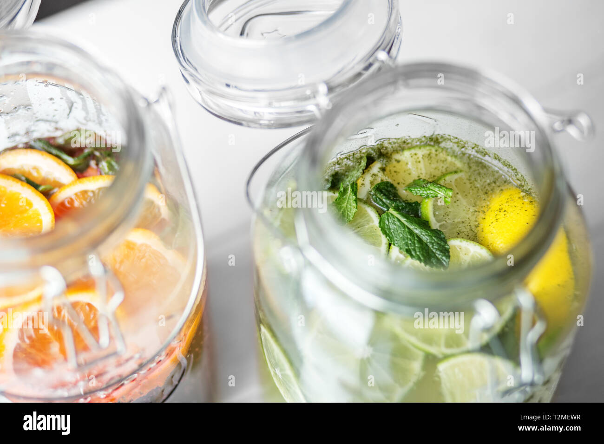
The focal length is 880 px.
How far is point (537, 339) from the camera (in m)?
0.362
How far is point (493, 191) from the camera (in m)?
0.421
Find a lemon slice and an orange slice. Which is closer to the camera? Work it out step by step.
Lemon slice: at (548, 270), depth ≈ 36.5 cm
Orange slice: at (95, 191), depth ≈ 41.7 cm
Comparison: 36.5 < 41.7
Closer to the camera: lemon slice
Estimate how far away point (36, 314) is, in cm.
37.9
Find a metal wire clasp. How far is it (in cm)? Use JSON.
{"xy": [76, 321], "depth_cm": 38.1}
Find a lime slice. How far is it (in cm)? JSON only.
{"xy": [360, 364], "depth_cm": 36.1}
